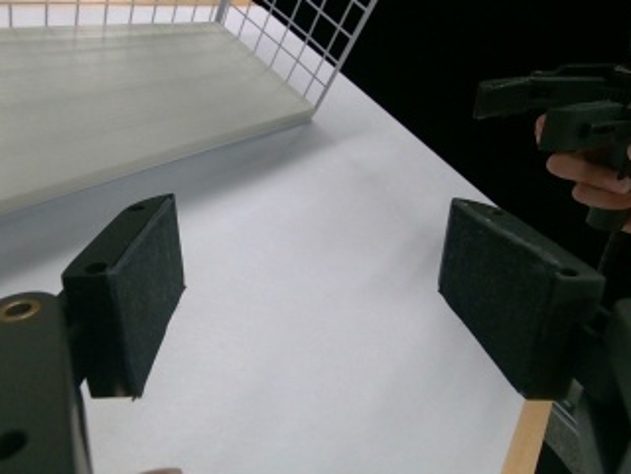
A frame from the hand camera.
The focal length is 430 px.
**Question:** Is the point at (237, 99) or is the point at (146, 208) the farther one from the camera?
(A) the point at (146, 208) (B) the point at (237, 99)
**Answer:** B

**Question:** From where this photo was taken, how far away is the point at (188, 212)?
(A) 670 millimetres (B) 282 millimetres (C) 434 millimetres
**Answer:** B

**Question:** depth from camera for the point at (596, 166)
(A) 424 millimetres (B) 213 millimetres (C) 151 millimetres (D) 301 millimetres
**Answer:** D

